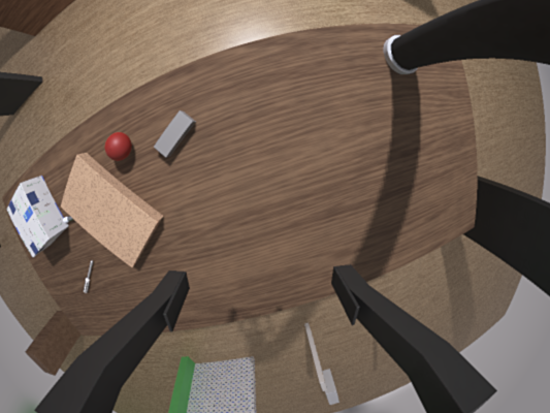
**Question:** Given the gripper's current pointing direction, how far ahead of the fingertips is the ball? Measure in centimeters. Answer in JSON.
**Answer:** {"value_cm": 26.7}

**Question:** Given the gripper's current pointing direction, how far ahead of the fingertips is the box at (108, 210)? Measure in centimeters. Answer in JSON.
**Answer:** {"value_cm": 28.8}

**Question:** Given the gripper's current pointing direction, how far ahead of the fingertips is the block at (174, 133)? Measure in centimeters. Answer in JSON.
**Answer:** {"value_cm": 29.4}

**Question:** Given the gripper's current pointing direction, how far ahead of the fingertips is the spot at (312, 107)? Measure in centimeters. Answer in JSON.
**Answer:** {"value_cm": 32.1}

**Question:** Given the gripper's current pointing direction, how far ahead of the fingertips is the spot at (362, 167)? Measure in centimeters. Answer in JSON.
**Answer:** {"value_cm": 32.7}

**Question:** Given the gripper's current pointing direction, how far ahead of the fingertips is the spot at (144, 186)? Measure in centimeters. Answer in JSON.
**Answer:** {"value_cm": 32.3}

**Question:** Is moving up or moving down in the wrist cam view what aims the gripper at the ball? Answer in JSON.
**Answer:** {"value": "up"}

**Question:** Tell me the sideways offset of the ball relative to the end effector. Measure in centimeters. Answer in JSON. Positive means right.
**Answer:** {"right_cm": -25.7}

